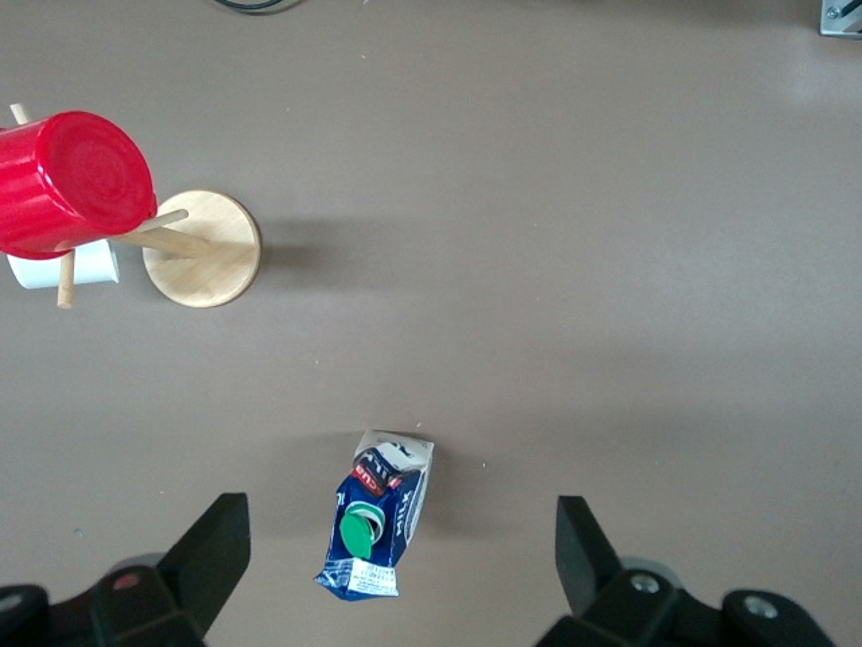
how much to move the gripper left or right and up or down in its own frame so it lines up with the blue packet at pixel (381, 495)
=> 3.1 centimeters left; 8.5 centimeters down
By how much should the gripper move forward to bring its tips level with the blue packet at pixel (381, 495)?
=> 22.8 centimeters
